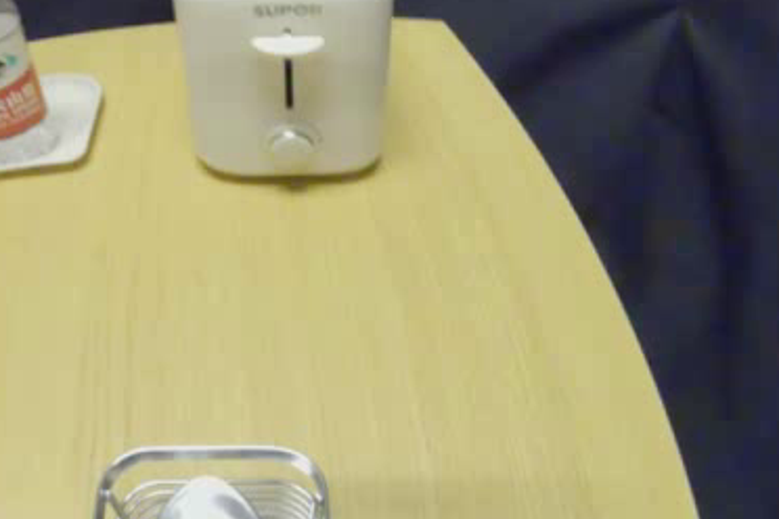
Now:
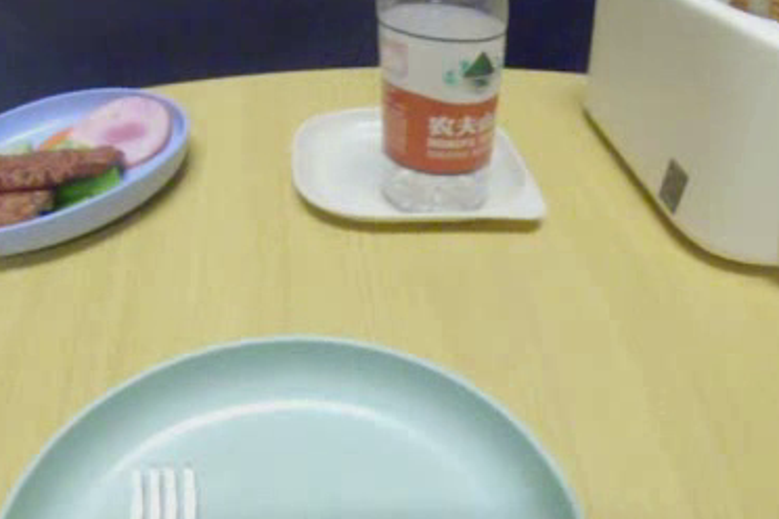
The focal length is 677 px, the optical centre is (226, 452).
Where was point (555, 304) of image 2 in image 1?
[52, 227]
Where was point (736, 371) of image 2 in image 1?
[185, 266]
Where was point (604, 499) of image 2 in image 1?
[9, 363]
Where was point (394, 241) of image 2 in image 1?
out of view
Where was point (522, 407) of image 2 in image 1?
out of view
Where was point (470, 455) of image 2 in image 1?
out of view
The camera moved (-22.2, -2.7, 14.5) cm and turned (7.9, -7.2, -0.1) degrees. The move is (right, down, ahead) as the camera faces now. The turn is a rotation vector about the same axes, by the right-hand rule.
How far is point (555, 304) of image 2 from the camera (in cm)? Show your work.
In image 1: (52, 227)
Lens distortion: too large to triangulate
Estimated depth: about 29.7 cm
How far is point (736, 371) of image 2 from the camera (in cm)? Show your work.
In image 1: (185, 266)
Lens distortion: too large to triangulate
Estimated depth: about 25.7 cm
